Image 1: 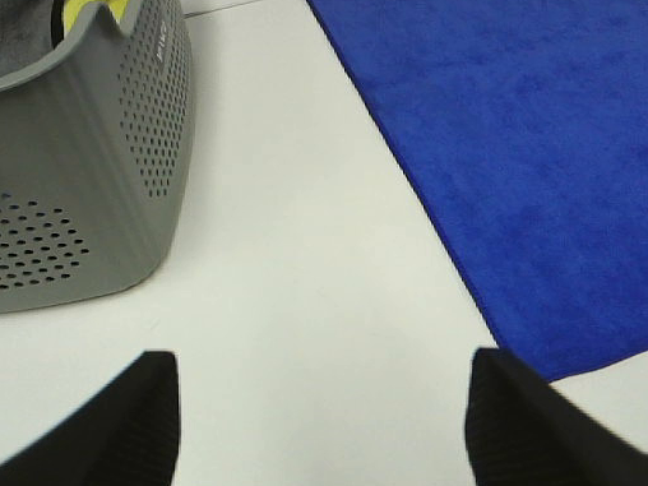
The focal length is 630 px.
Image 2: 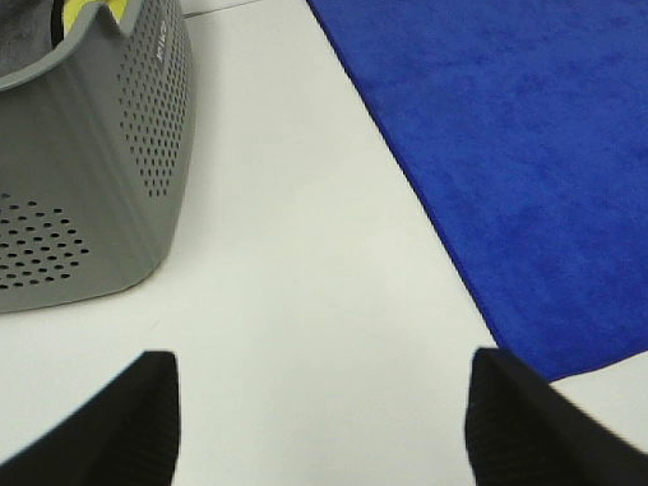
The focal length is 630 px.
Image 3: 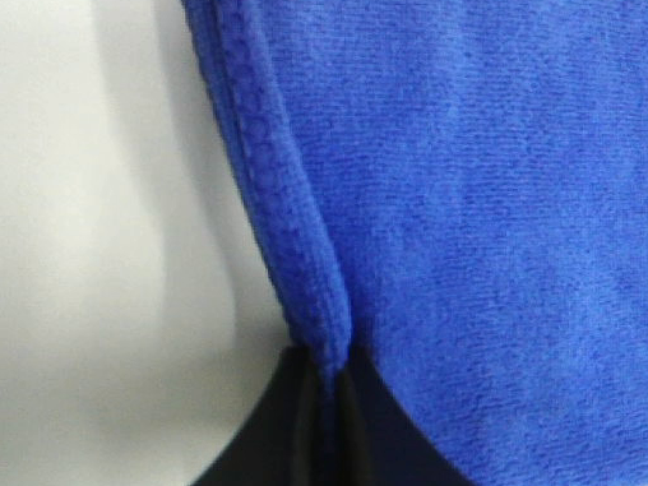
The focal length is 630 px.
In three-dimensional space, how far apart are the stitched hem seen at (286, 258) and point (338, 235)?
Around 0.013 m
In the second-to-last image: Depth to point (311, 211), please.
Around 0.493 m
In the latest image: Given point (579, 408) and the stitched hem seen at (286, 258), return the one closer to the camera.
The stitched hem seen at (286, 258)
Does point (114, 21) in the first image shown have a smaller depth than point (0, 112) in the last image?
No
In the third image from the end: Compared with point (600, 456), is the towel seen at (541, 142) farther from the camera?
Yes
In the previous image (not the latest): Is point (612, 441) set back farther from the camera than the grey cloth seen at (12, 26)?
No
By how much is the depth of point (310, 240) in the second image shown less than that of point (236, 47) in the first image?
0.172 m
